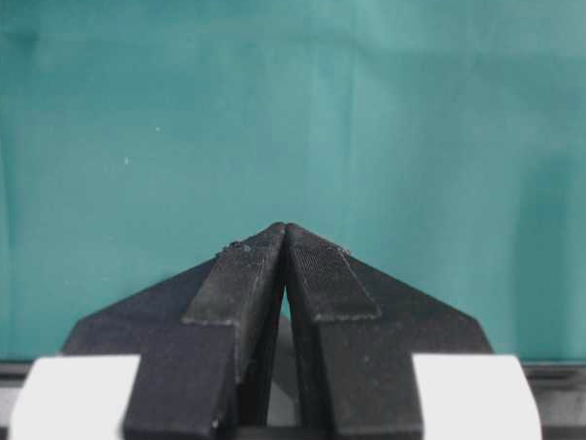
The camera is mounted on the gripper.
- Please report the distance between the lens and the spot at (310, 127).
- 16.6 in
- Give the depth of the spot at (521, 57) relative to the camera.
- 16.9 in
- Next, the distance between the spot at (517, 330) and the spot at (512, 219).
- 3.2 in
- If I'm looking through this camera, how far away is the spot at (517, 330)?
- 18.0 in
